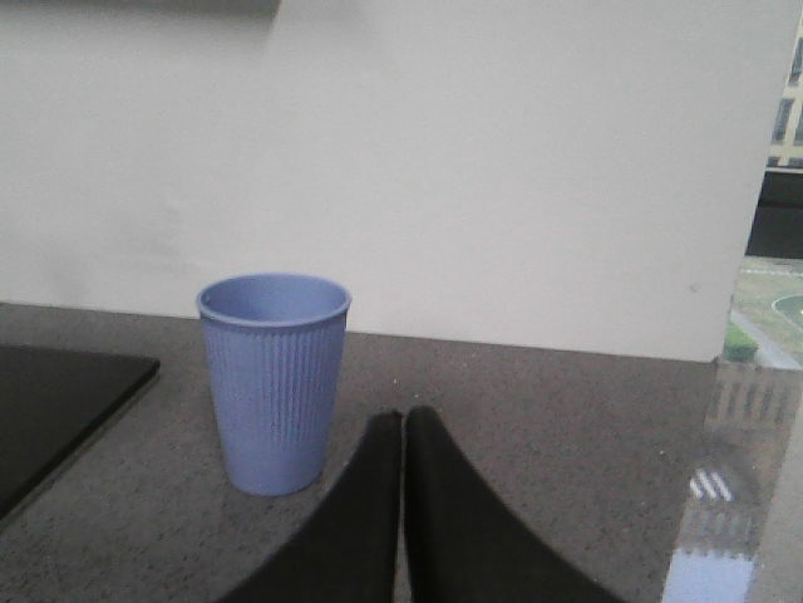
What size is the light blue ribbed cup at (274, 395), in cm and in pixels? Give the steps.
True span: about 12.8 cm
Edge pixels: (274, 273), (274, 494)
Apparent span = 494 - 273 = 221 px
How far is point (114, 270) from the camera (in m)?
0.583
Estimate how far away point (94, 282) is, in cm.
58.8
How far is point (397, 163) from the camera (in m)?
0.537
